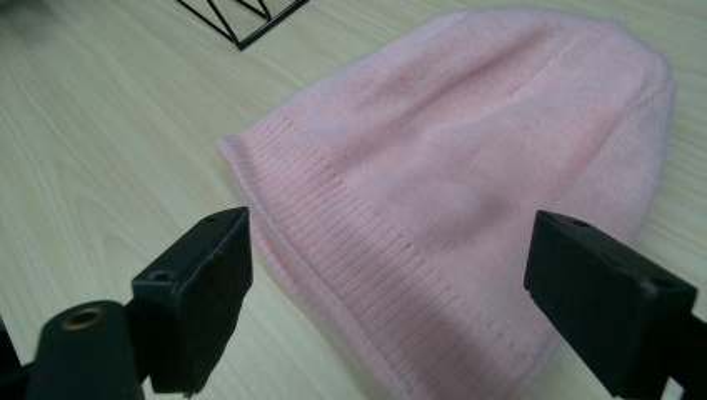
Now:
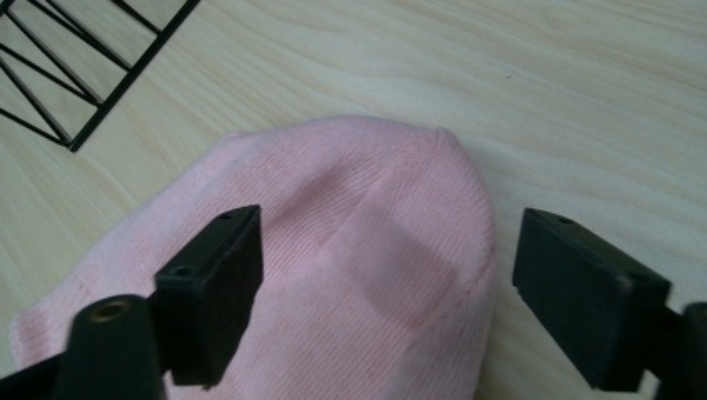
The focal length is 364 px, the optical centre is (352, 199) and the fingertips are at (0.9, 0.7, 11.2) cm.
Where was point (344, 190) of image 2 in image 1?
[538, 52]
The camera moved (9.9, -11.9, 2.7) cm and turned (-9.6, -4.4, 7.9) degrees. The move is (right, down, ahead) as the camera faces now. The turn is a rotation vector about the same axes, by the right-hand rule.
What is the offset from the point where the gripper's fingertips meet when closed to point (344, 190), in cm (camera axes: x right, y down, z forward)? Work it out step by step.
In image 1: (538, 52)
Lens distortion: small
Corrected for the turn = (538, 52) rotated by (9.6, 4.4, -7.9) degrees = (565, -65)
Shift in y = -65 - 190 = -255 px
Pixels from centre = -65 - 199 = -264 px
Depth = (focal length * move down - pixels from centre * move ahead) / shift = (364 * (-11.9) - (-264) * 2.7) / (-255) = (-4331.6 - (-712.8)) / (-255) = -3618.8 / (-255) = 14.2 cm
Right of the camera = (x - centre x) * depth / focal length = (344 - 352) * 14.2 / 364 = -0.3 cm
Down from the camera = (y - centre y) * depth / focal length = (190 - 199) * 14.2 / 364 = -0.4 cm
From the fingertips = (right, down, depth) - fingertips = (-0.3, -0.4, 14.2) - (0.9, 0.7, 11.2) = (-1.2, -1.1, 3.0) cm
Between the fingers? no
